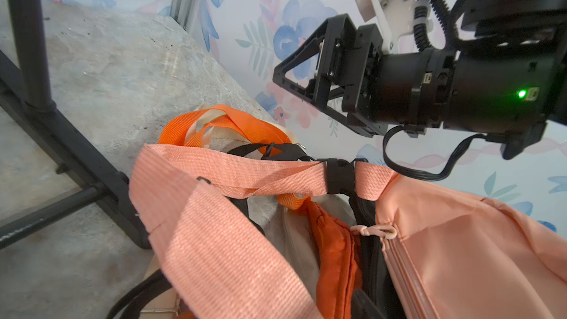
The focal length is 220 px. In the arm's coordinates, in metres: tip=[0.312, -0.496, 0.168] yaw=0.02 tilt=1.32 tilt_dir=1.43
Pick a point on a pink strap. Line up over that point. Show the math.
Pink strap: pixel (243, 173)
Going straight down, the gripper lands at: (294, 298)
Error right in the image ≈ -0.012 m
Error up in the image ≈ 0.154 m
Image right, in the arm's axes = (cos(yaw), sin(yaw)) = (cos(0.02), sin(0.02)) = (1.000, 0.020)
Image up, in the arm's axes = (-sin(yaw), cos(yaw)) = (-0.020, 1.000)
Move = error right × image right + error up × image up = -0.012 × (1.000, 0.020) + 0.154 × (-0.020, 1.000) = (-0.015, 0.154) m
Target = tip + move = (0.312, -0.496) + (-0.015, 0.154) = (0.297, -0.342) m
Distance to move = √((-0.015)² + 0.154²) = 0.155 m
Lined up already (within 0.02 m)? 0.155 ≥ 0.02, so no
